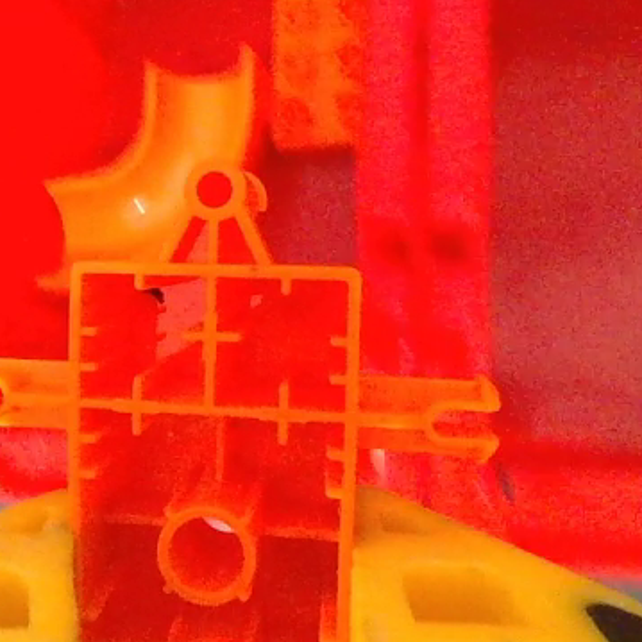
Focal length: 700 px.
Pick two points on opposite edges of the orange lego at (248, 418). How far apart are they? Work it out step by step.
True size ~ 4.0 cm
Edge pixels: (81, 612), (360, 291)
Size in the image = sqrt((360 - 81)**2 + (612 - 291)**2) = 425 px
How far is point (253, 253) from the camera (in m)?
0.077
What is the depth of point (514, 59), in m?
0.195
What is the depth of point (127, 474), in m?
0.079
